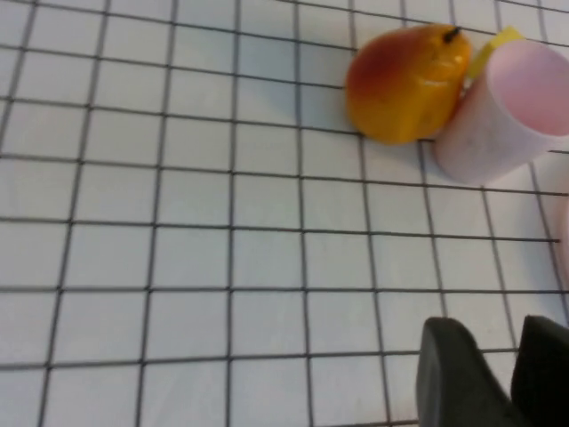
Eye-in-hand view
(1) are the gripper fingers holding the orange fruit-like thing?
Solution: no, they're not touching it
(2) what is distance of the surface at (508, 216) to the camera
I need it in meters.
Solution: 0.439m
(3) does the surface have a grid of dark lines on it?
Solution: yes, it does
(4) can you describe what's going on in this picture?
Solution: a white surface with a dark grid pattern fills most of the view. near the top right there's a shiny orange and yellow fruit-like object next to a pale pink cup, with a bit of something yellow behind them. dark gripper fingers poke in at the bottom right, and part of a pinkish object is cut off at the right edge.
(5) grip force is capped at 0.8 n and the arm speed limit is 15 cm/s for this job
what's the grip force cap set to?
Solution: the grip force cap is 0.8 n.
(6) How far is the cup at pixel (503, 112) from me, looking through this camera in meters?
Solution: 0.344m
